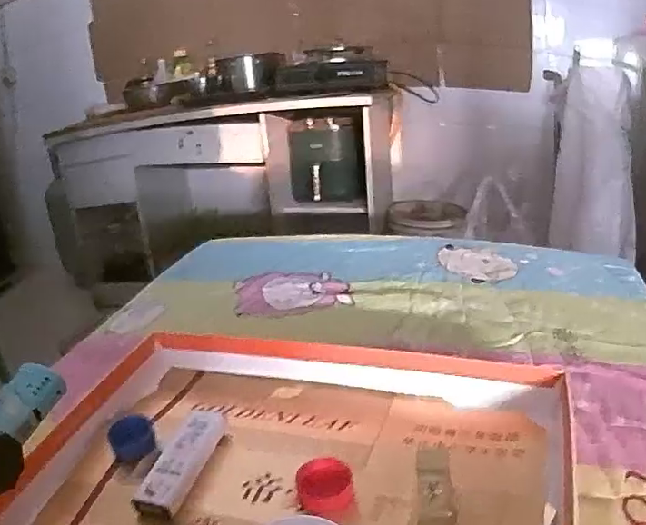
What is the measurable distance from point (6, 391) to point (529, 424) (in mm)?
286

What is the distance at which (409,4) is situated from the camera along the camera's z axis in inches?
76.65

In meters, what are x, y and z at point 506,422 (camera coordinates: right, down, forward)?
(0.114, 0.094, 0.323)

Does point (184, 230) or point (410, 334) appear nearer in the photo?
point (410, 334)

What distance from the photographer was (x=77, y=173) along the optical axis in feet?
6.485

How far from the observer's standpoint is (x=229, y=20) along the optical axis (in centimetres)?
213.2

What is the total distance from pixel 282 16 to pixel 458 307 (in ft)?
6.265

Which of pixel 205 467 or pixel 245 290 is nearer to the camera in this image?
pixel 205 467

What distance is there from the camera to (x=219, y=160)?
5.980ft

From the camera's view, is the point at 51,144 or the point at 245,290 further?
the point at 51,144

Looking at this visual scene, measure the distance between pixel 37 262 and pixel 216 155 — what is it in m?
1.562

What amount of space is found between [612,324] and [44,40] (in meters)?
2.713

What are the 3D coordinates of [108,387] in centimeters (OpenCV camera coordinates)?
(-14.7, 8.0, 35.9)

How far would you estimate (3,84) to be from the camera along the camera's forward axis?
2.460 meters

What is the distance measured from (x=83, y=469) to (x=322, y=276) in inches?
12.79

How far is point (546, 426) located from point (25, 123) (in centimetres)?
286.5

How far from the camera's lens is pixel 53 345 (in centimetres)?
191.4

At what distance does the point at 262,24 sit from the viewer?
2107mm

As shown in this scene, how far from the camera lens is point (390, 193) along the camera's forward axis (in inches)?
79.57

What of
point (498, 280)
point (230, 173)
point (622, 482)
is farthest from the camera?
point (230, 173)

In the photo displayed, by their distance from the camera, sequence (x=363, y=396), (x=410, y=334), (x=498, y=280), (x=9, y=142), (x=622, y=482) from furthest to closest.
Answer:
(x=9, y=142), (x=498, y=280), (x=410, y=334), (x=363, y=396), (x=622, y=482)

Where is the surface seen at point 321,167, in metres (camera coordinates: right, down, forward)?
(-0.005, -0.317, 1.846)

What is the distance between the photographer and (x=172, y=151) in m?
1.833
